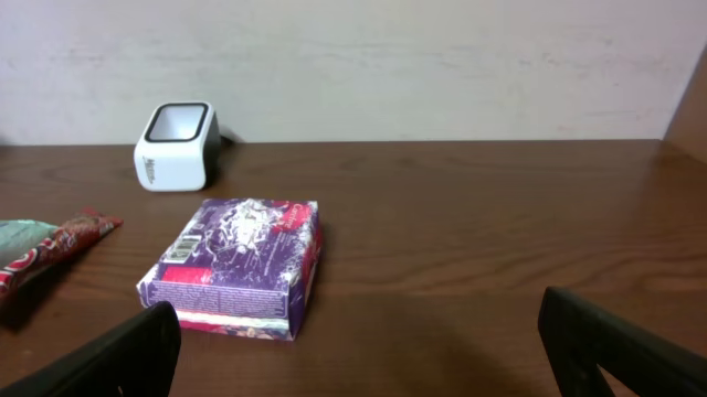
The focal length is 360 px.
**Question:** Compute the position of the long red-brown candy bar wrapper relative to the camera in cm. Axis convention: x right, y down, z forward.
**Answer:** -27.3, 3.5, 36.1

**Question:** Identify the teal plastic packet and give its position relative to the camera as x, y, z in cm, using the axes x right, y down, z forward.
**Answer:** -31.9, 3.4, 34.7

